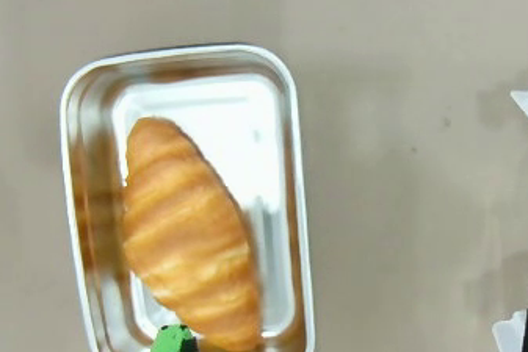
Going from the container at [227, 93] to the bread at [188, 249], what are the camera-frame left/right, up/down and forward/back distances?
0.014 meters left, 0.089 meters down, 0.031 meters back
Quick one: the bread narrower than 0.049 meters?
nope
